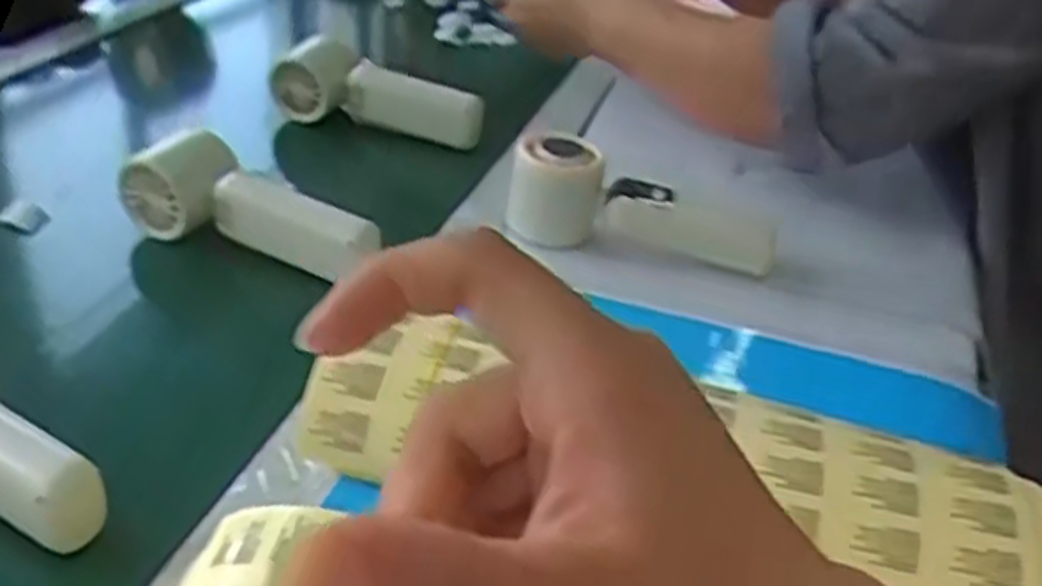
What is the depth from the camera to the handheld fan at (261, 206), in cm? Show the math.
Edges: (119, 171), (381, 238)
Actual size parallel to the image plane ≈ 16.2 cm
Size in the image = √((381 - 119)² + (238 - 171)²) = 270 px
Focal length ≈ 1000 px
Depth = focal length · actual size / size in the image = 1000 · 16.2 / 270 = 60.0 cm
